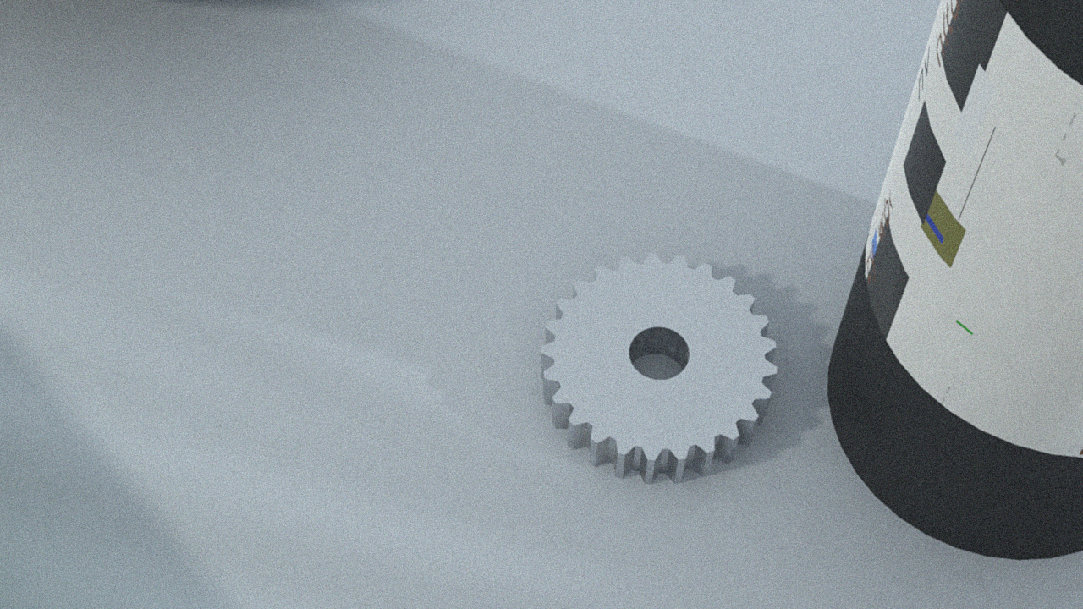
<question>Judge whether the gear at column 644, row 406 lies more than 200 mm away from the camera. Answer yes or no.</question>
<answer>Yes</answer>
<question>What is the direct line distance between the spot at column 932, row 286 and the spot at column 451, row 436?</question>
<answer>94 mm</answer>
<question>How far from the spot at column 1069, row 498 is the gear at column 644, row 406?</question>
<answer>69 mm</answer>
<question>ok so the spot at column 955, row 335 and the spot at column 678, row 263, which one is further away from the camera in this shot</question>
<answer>The spot at column 678, row 263</answer>
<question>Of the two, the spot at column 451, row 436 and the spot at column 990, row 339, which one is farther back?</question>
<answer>The spot at column 451, row 436</answer>
